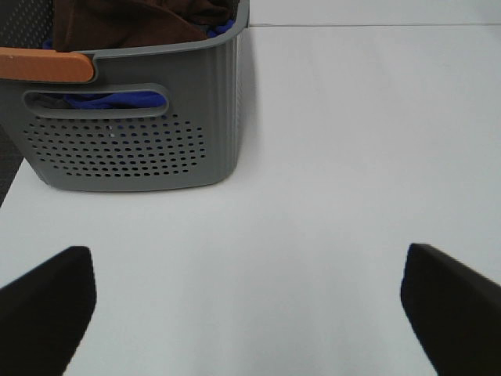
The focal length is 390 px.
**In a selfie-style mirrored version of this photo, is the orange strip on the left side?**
no

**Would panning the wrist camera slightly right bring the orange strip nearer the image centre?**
no

